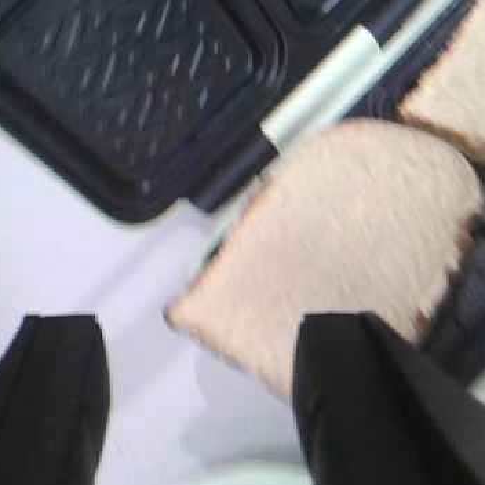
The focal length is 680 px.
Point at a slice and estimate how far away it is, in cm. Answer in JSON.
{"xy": [358, 225], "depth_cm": 29.9}
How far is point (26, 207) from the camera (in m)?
0.512
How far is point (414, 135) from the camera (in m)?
0.304
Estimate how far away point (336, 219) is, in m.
0.305
